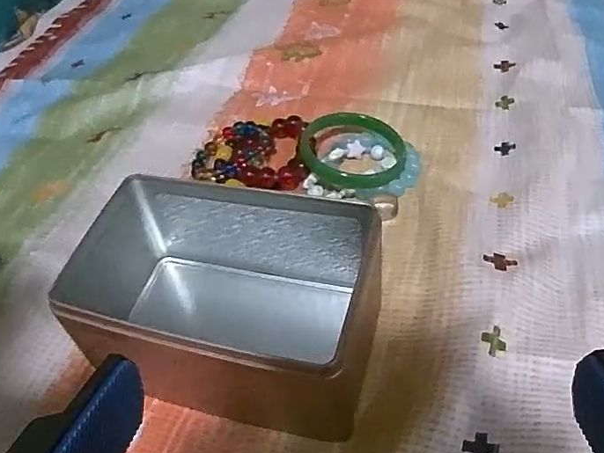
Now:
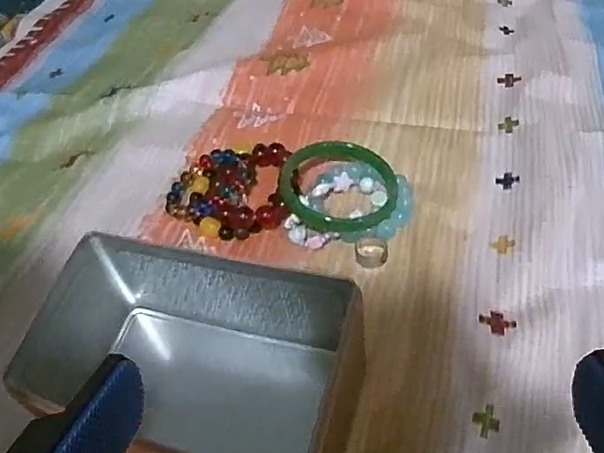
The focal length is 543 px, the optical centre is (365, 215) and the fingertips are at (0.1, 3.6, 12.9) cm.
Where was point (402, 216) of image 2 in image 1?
[411, 176]
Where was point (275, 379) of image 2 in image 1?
[296, 309]
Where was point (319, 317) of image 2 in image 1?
[340, 251]
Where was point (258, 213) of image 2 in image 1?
[279, 173]
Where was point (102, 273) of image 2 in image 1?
[139, 217]
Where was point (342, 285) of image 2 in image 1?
[365, 212]
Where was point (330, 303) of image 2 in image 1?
[352, 234]
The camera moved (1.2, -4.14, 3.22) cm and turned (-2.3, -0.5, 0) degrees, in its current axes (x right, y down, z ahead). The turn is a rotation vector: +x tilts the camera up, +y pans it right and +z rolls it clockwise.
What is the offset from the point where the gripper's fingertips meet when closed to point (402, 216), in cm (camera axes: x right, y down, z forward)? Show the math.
Same point in image 1: (411, 176)
Lens distortion: small
Without the rotation = (411, 176) rotated by (2.3, 0.5, 0) degrees = (416, 154)
Parallax in y = 154 - 216 = -62 px
Pixels from centre = 154 - 215 = -61 px
Depth = (focal length * move down - pixels from centre * move ahead) / parallax = (543 * (-4.14) - (-61) * 3.22) / (-62) = (-2248.02 - (-196.42)) / (-62) = -2051.6 / (-62) = 33.1 cm
Right of the camera = (x - centre x) * depth / focal length = (402 - 365) * 33.1 / 543 = 2.3 cm
Down from the camera = (y - centre y) * depth / focal length = (216 - 215) * 33.1 / 543 = 0.1 cm
Offset = (right, down, depth) - fingertips = (2.3, 0.1, 33.1) - (0.1, 3.6, 12.9) = (2.2, -3.5, 20.2) cm
Is that point where the fingertips would close? no
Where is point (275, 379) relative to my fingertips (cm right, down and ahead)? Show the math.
Same point in image 1: (296, 309)
Lens distortion: small
Without the rotation = (296, 309) rotated by (2.3, 0.5, 0) degrees = (301, 287)
Parallax in y = 287 - 379 = -92 px
Pixels from centre = 287 - 215 = 72 px
Depth = (focal length * move down - pixels from centre * move ahead) / parallax = (543 * (-4.14) - 72 * 3.22) / (-92) = (-2248.02 - 231.84) / (-92) = -2479.86 / (-92) = 27.0 cm
Right of the camera ≈ -4.7 cm
Down from the camera ≈ 8.5 cm
Offset = (right, down, depth) - fingertips = (-4.7, 8.5, 27.0) - (0.1, 3.6, 12.9) = (-4.8, 4.9, 14.1) cm
Is that point where the fingertips would close? no
